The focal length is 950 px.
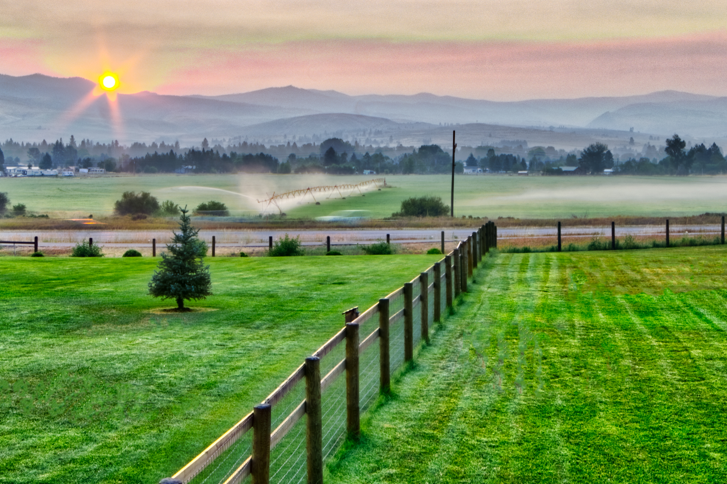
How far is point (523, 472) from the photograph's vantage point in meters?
8.26

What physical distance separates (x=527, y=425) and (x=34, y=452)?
4.74 meters

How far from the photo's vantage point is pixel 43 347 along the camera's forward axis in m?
15.1

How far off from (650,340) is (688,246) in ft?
68.6

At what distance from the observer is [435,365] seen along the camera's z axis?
509 inches

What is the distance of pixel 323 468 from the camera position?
8266 mm

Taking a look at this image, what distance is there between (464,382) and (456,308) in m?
6.86

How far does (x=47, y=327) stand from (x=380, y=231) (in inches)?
1684

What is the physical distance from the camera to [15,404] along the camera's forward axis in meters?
11.3

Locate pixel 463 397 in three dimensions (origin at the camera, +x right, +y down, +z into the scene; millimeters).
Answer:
(1143, 1734, 10977)

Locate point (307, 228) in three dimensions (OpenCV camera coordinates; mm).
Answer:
(-3836, -1027, 66057)

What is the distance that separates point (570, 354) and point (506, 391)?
99.2 inches

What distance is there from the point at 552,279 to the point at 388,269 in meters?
6.10

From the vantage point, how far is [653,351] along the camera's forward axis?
44.2ft

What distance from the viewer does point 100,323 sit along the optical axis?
17.6m

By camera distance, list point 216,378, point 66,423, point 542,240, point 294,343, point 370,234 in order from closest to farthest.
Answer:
1. point 66,423
2. point 216,378
3. point 294,343
4. point 542,240
5. point 370,234

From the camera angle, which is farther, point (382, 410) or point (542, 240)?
point (542, 240)

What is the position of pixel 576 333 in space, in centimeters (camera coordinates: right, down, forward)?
(338, 143, 1514)

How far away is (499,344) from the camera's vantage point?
14346 millimetres

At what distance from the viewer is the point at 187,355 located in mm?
14235

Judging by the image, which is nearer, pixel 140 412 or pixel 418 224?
pixel 140 412

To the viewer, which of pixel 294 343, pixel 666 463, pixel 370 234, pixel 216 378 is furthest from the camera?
pixel 370 234

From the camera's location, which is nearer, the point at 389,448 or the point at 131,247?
the point at 389,448
